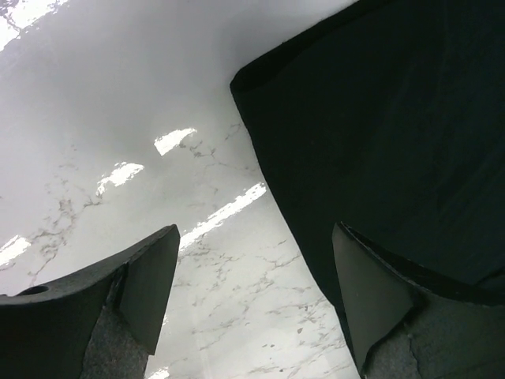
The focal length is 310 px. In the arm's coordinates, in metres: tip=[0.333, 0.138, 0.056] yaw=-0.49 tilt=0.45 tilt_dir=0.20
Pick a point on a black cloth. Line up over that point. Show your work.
Black cloth: pixel (372, 114)
Where the gripper would land: (226, 180)
Offset right in the picture ≈ 0.095 m
Offset up in the picture ≈ 0.030 m
Picture right, in the arm's axes = (cos(yaw), sin(yaw)) = (cos(-0.49), sin(-0.49)) = (0.882, -0.471)
Picture up, in the arm's axes = (-sin(yaw), cos(yaw)) = (0.471, 0.882)
Move = offset right · picture right + offset up · picture up = 0.095 · (0.882, -0.471) + 0.030 · (0.471, 0.882) = (0.098, -0.018) m
Goal = tip + move = (0.333, 0.138) + (0.098, -0.018) = (0.431, 0.120) m
Distance to move = √(0.098² + (-0.018)²) = 0.100 m
Lined up to begin with (within 0.02 m)? 0.100 ≥ 0.02, so no
